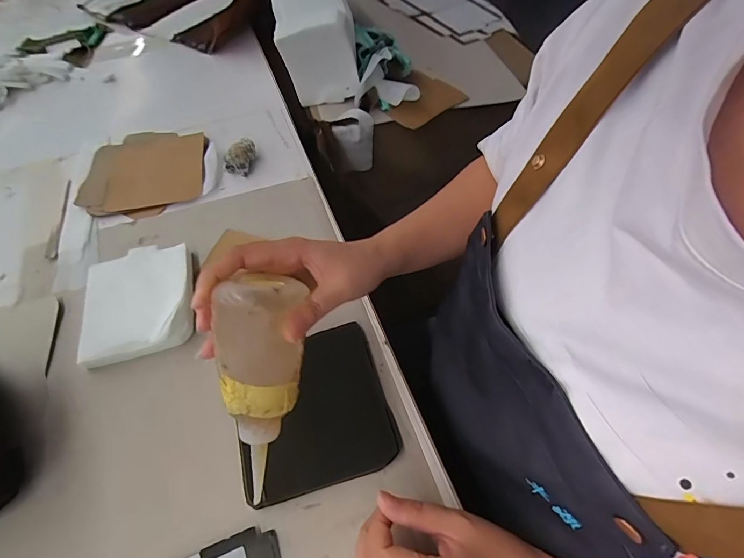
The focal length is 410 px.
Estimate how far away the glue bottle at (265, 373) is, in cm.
29.1
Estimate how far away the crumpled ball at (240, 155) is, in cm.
56.8
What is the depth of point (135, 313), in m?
0.424
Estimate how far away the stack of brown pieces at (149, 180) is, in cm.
57.3
